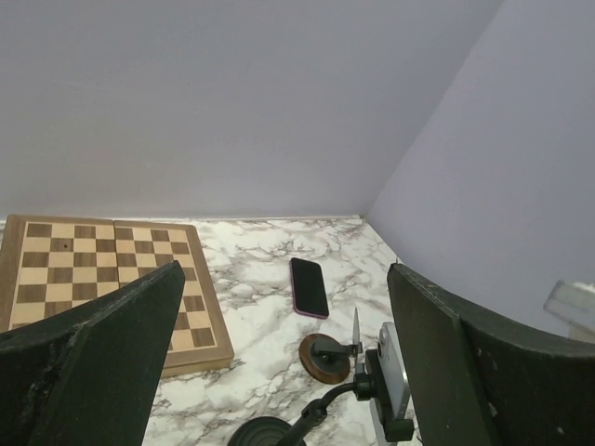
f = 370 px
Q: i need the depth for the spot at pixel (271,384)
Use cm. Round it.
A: Looks like 54 centimetres.
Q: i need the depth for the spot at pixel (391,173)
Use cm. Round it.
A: Looks like 103 centimetres.
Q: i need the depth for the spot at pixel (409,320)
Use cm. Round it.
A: Looks like 12 centimetres.
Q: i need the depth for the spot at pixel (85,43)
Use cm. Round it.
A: Looks like 47 centimetres.
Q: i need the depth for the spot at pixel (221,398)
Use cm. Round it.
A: Looks like 49 centimetres.
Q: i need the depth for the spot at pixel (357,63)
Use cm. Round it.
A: Looks like 72 centimetres.
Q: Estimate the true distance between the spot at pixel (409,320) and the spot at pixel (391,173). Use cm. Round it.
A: Estimated: 95 centimetres.
